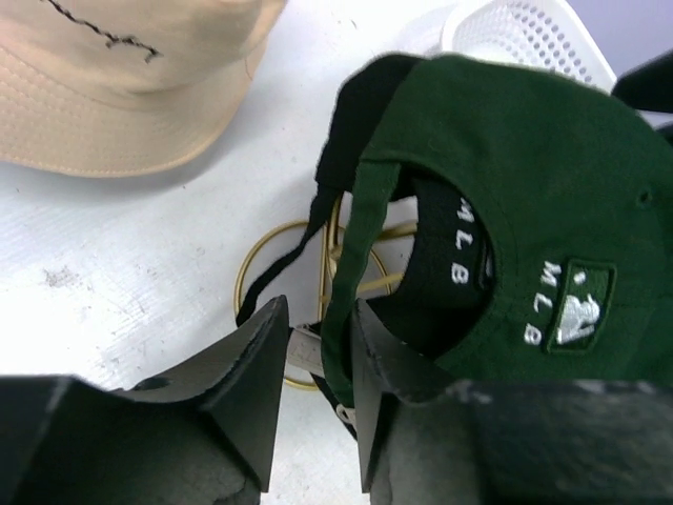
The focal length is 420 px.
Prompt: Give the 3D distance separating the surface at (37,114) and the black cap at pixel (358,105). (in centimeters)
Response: 15.9 centimeters or so.

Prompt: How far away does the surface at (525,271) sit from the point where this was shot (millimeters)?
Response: Estimated at 133 millimeters.

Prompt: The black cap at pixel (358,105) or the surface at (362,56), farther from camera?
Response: The surface at (362,56) sits farther back.

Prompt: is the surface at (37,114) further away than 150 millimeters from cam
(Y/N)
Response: Y

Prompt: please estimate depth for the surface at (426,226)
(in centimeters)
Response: The surface at (426,226) sits about 14.5 centimeters away.

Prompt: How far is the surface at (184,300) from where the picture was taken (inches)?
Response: Close to 12.1 inches.

